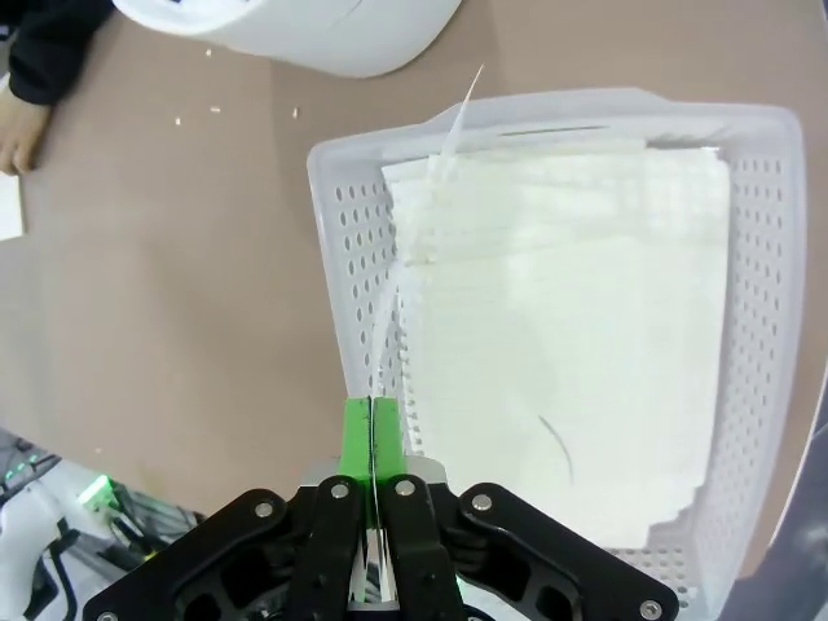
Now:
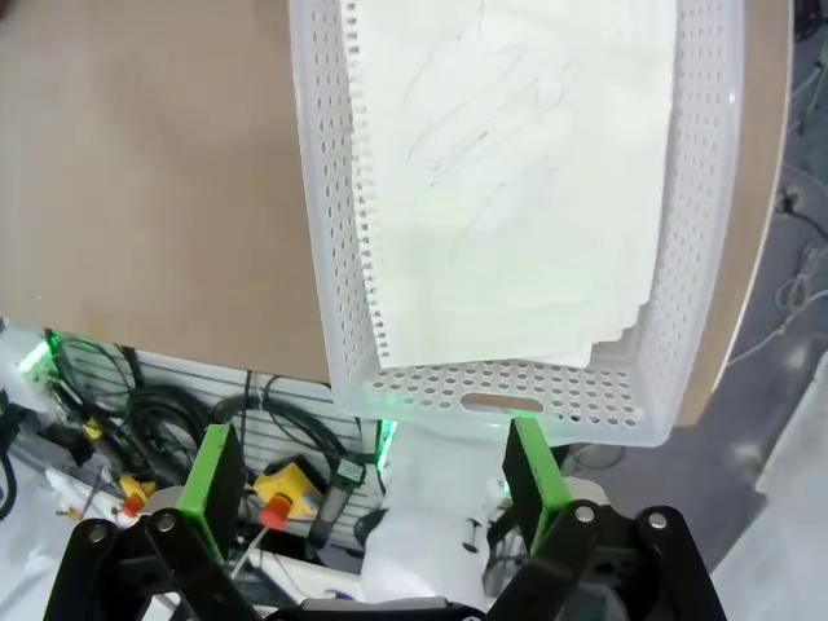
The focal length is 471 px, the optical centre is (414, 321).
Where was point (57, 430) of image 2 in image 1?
[118, 552]
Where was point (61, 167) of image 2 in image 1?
[111, 337]
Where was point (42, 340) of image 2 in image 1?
[101, 474]
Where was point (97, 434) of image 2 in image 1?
hidden
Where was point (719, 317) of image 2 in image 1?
[776, 482]
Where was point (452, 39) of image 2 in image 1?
[491, 245]
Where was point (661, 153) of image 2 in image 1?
[715, 339]
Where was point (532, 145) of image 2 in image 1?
[581, 348]
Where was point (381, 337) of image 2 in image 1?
hidden
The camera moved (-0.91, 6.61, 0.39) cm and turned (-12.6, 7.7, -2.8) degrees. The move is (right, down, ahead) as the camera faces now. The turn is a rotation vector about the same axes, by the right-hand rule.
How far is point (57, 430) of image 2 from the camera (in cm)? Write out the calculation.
Match in image 1: (118, 552)
Lens distortion: too large to triangulate
Estimated depth ≈ 81.1 cm
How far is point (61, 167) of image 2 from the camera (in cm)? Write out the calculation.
Match in image 1: (111, 337)
Lens distortion: too large to triangulate
Estimated depth ≈ 34.6 cm
